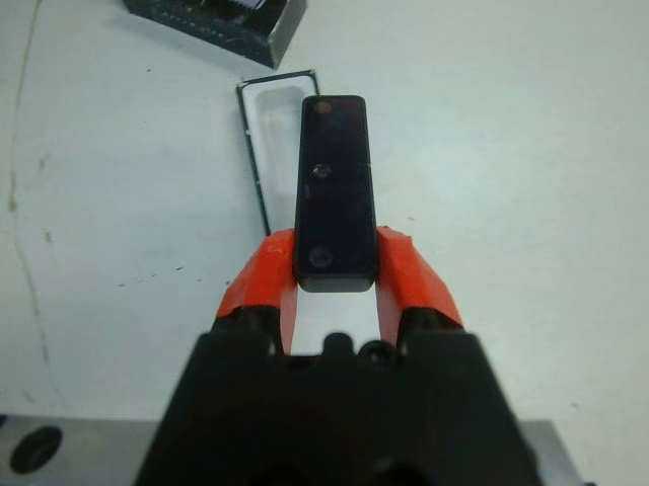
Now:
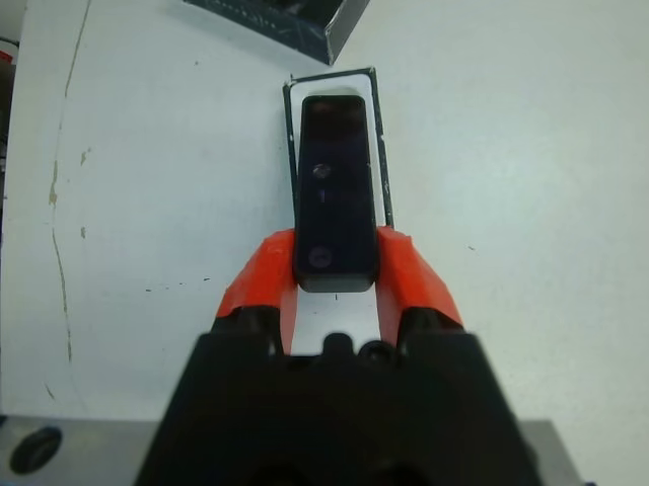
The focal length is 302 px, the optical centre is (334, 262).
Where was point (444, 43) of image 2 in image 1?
[371, 48]
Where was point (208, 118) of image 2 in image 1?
[165, 120]
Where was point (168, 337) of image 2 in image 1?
[146, 327]
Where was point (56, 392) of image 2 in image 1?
[35, 396]
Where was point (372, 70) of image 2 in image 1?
[313, 72]
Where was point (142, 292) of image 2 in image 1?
[115, 287]
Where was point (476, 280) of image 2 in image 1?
[415, 245]
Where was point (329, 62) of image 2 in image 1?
[273, 66]
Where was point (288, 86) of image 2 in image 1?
[240, 87]
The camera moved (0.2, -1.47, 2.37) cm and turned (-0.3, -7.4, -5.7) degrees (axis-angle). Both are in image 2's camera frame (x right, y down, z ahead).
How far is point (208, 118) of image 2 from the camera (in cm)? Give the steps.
Same point in image 1: (165, 120)
Lens distortion: small
With the camera's turn undone = (165, 120) rotated by (0.3, 7.4, 5.7) degrees = (226, 113)
Parallax in x = 226 - 208 = 18 px
Pixels from centre = 226 - 334 = -108 px
Depth = (focal length * move right - pixels from centre * move ahead) / parallax = (302 * 0.2 - (-108) * 2.37) / 18 = (60.4 - (-255.96)) / 18 = 316.36 / 18 = 17.6 cm
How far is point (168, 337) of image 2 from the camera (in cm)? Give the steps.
Same point in image 1: (146, 327)
Lens distortion: small
With the camera's turn undone = (146, 327) rotated by (0.3, 7.4, 5.7) degrees = (192, 305)
Parallax in y = 305 - 337 = -32 px
Pixels from centre = 305 - 262 = 43 px
Depth = (focal length * move down - pixels from centre * move ahead) / parallax = (302 * (-1.47) - 43 * 2.37) / (-32) = (-443.94 - 101.91) / (-32) = -545.85 / (-32) = 17.1 cm
